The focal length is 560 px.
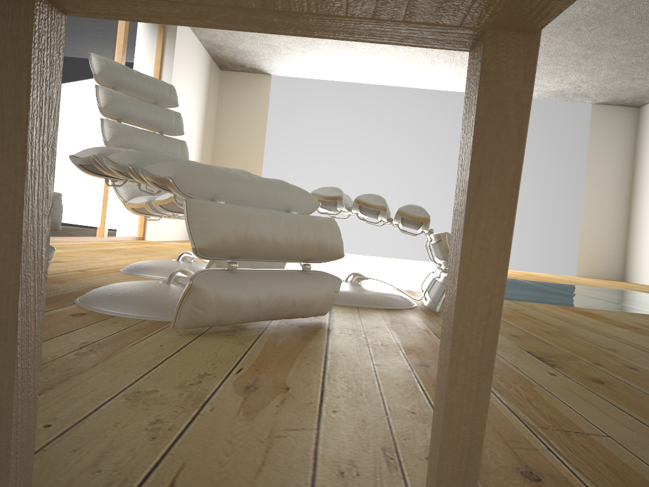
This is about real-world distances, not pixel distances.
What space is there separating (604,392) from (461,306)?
34.9 inches

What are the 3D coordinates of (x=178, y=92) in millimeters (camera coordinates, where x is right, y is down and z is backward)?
(-1621, -1491, -6235)

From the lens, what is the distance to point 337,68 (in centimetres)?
743

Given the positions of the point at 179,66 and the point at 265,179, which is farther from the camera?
the point at 179,66

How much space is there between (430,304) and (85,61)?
3573mm

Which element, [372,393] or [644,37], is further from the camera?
[644,37]

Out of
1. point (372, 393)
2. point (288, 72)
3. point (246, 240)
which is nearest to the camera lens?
point (372, 393)

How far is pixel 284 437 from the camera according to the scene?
2.25 ft

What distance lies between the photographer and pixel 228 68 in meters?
7.93

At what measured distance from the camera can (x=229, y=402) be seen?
2.62 feet

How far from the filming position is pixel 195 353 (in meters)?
1.08

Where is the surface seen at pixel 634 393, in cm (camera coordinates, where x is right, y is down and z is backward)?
(61, 33, -110)

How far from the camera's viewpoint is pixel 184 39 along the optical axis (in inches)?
246

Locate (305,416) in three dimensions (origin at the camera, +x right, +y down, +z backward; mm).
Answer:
(-26, 260, -769)

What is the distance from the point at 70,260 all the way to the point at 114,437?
2.37m

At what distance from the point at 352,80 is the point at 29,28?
7869 mm

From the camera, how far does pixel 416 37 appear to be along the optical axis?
1.22 ft

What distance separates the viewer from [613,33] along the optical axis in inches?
213

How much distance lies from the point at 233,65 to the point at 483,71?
7.85m

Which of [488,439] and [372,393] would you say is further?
[372,393]

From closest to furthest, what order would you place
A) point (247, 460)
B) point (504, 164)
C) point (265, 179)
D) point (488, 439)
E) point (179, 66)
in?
point (504, 164)
point (247, 460)
point (488, 439)
point (265, 179)
point (179, 66)

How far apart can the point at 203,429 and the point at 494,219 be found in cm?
48

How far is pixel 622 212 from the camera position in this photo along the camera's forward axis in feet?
25.9
